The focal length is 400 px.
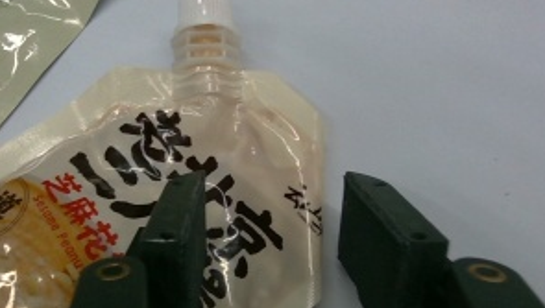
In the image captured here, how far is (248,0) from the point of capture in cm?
15.8

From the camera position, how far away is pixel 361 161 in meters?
0.127

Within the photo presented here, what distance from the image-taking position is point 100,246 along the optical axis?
0.308 feet

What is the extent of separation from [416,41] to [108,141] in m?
0.113

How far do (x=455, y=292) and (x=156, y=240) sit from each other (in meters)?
0.049

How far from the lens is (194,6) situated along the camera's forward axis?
139 mm

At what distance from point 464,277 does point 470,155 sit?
0.073m

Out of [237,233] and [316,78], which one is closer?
[237,233]

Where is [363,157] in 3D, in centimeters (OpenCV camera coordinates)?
(2.8, 0.1, 12.7)

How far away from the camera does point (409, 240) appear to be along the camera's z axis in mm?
68

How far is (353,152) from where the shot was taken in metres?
0.128

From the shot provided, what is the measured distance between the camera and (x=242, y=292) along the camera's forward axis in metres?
0.104

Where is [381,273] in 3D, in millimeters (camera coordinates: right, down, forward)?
(20, 23, 76)

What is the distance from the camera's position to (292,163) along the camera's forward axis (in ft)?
0.405

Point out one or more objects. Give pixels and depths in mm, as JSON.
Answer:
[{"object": "spouted sauce pouch", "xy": [126, 187], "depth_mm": 110}]

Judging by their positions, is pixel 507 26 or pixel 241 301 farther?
pixel 507 26

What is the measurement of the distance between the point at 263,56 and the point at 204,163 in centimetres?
4.9

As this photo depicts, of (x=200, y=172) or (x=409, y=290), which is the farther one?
(x=200, y=172)
